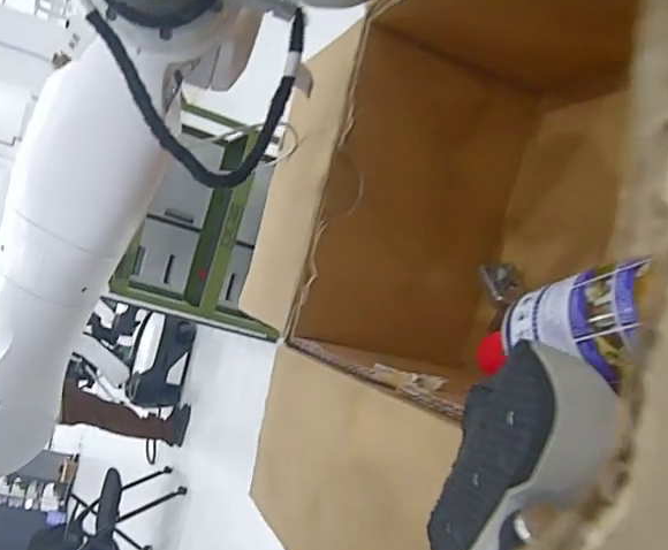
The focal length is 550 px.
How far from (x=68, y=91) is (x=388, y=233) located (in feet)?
0.772

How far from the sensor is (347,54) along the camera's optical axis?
0.422 metres

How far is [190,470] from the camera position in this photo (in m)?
2.908

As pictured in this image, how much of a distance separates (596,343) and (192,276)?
1.908 m

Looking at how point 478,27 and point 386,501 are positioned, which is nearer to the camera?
point 386,501

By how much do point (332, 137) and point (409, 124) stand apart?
5.6 cm

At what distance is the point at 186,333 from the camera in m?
3.396

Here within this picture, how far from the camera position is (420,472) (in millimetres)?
238

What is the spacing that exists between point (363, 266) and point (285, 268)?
6.2cm

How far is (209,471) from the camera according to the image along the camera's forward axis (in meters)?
2.657

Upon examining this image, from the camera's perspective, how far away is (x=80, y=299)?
331 mm

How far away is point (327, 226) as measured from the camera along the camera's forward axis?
0.404 meters

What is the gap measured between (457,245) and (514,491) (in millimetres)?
375

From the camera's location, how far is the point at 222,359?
2928 mm

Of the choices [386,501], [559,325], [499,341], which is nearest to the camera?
[386,501]

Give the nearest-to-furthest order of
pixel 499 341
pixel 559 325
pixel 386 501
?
pixel 386 501, pixel 559 325, pixel 499 341

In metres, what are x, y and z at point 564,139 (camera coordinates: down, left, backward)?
(-0.093, -0.159, -0.433)

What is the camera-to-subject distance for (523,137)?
0.464 meters

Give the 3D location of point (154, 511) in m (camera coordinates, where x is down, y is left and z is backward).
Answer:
(1.503, 1.135, -3.218)

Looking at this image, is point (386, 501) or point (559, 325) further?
point (559, 325)

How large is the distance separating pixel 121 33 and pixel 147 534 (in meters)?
3.620

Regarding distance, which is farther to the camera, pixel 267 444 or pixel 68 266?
pixel 267 444

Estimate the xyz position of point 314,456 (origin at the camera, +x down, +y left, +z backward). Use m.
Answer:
(0.109, 0.012, -0.324)
